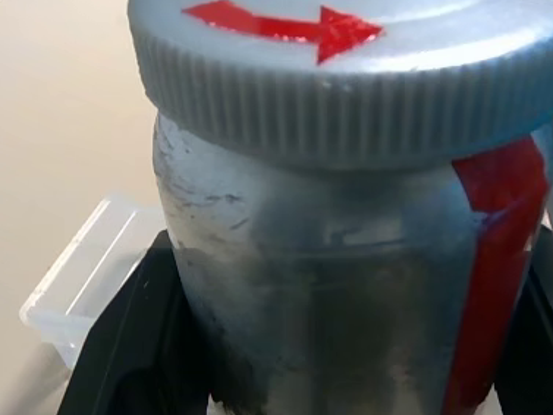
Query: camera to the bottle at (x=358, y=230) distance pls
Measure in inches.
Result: About 3 in.
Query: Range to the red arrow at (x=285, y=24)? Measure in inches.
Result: It's about 3 in away.
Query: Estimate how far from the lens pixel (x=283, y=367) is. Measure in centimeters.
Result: Estimated at 9 cm.
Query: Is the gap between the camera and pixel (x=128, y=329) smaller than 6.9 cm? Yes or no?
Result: no
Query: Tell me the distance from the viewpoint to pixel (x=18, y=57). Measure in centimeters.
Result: It's roughly 58 cm from the lens.
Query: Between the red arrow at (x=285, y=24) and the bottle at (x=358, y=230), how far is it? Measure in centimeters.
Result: Around 3 cm.
